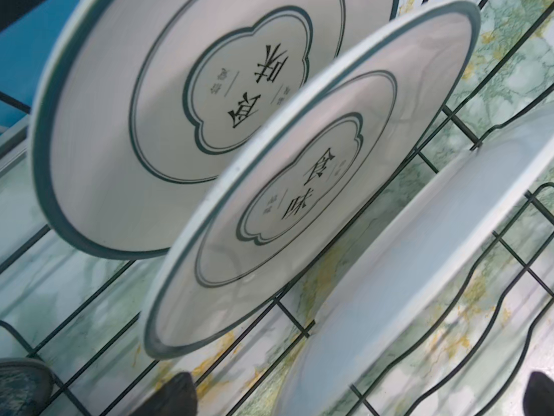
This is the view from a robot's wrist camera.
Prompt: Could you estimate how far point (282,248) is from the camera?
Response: 7.0 in.

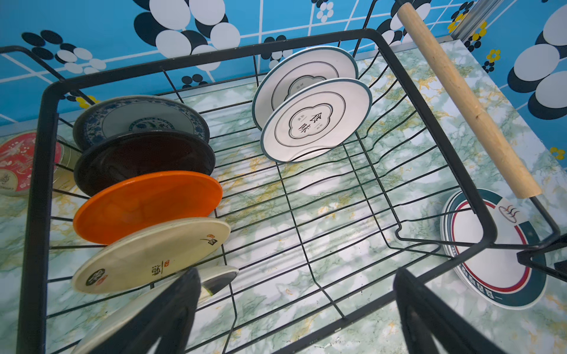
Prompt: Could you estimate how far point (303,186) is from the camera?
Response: 14.4 in.

